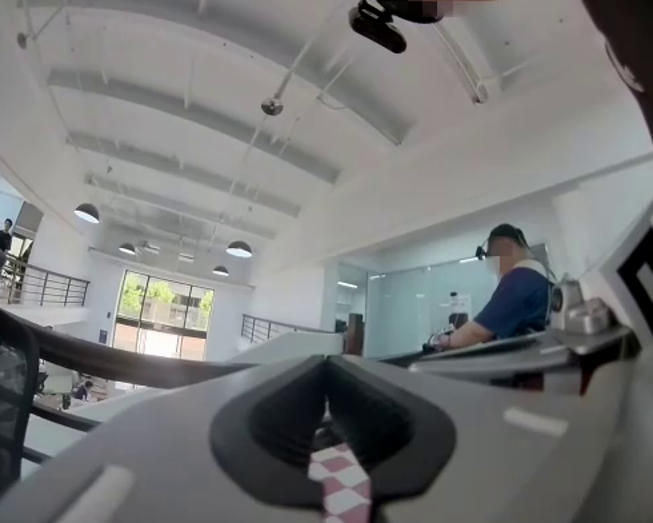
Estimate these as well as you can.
depth of the point at (253, 138)
Give it in m. -> 2.0 m from the camera.
How much distance separates the camera from the point at (209, 199) in m? -> I'd estimate 4.1 m.
Please estimate how far the point at (253, 138) lies from the point at (292, 108). Give it in m. -> Roughly 0.8 m in a straight line.
Would you say the point at (292, 108) or the point at (212, 140) is farther from the camera? -> The farther one is the point at (212, 140).
At what distance from the camera does the point at (168, 290) appear in m? -> Somewhere near 4.9 m.
Check whether the distance from the camera to the point at (219, 103) is below 5 m. -> yes
Using depth, how far is the point at (219, 103) from the point at (212, 140) in m? -> About 0.7 m, straight-line.
Find the distance between the point at (349, 86) and the camera. Give it in m. -> I'd say 1.9 m.
